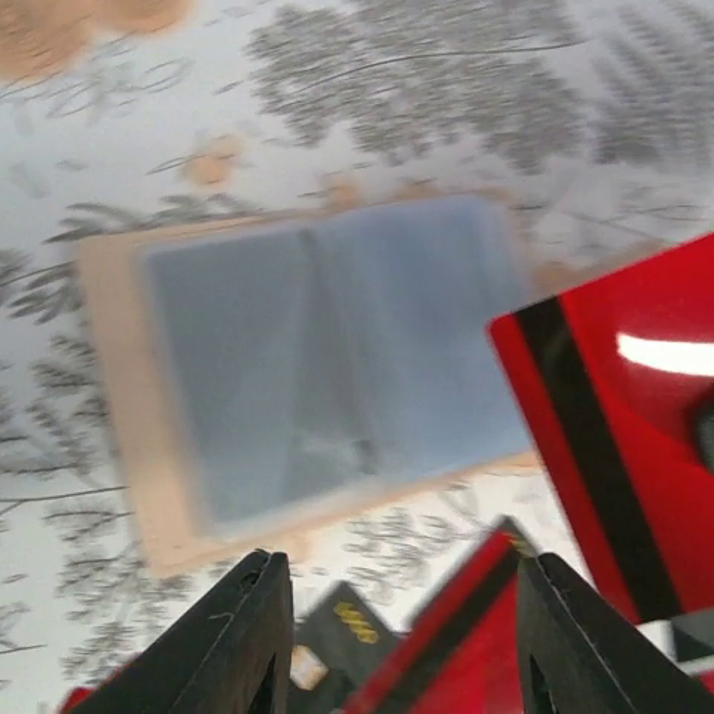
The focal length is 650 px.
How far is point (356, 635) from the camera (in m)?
0.204
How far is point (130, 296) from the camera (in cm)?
20.3
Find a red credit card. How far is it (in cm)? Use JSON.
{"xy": [655, 430], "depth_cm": 14.5}
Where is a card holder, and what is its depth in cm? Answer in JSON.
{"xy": [313, 374], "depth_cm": 21.7}
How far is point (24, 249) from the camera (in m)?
0.196
